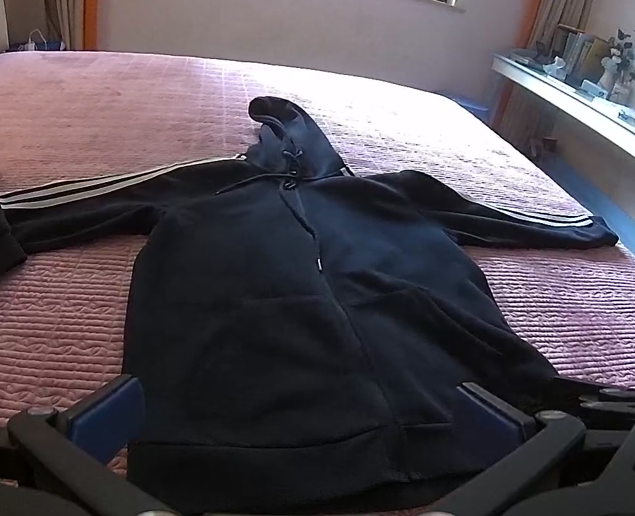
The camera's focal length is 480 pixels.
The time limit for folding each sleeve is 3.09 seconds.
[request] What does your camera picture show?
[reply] It shows a dark zip-up hoodie with white stripes on its sleeves, spread out on a pink quilted bedspread in front of a gripper.
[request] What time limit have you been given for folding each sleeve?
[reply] 3.09 seconds
[request] What's the depth of the surface at (315, 476) in this frame? Tell me briefly.
[reply] Estimated at 0.38 metres.
[request] Camera-to-surface at (229, 11) range? Tell me briefly.
[reply] Depth: 2.09 metres.
[request] What's nearer the camera in this picture, the point at (591, 115) or the dark navy zip hoodie at (302, 301)? Tell me briefly.
[reply] Going with the dark navy zip hoodie.
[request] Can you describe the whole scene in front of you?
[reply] A dark hooded jacket lies spread out on a bed with a pink quilted cover, its sleeves stretched out to either side. Gripper parts with dark blue pads show at the bottom left and bottom right. Behind the bed are a pale wall and curtains, with a white surface holding books and other items on the right.
